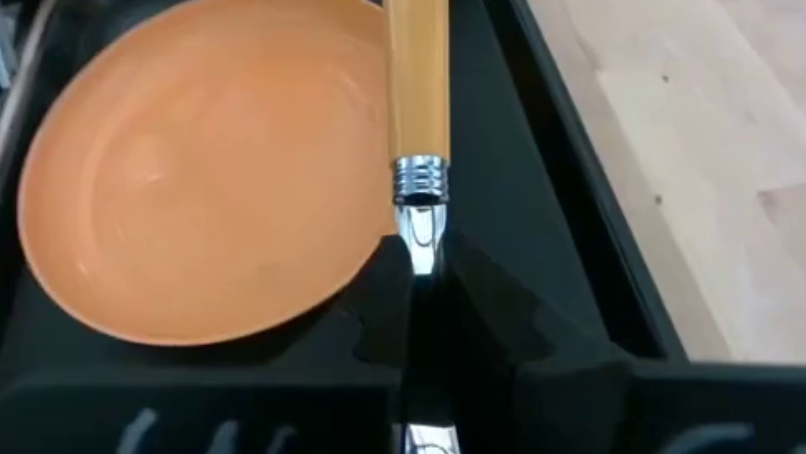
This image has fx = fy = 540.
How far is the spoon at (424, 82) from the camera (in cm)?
11.7
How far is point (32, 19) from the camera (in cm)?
45.7
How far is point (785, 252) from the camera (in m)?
0.25
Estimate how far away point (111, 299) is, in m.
0.28
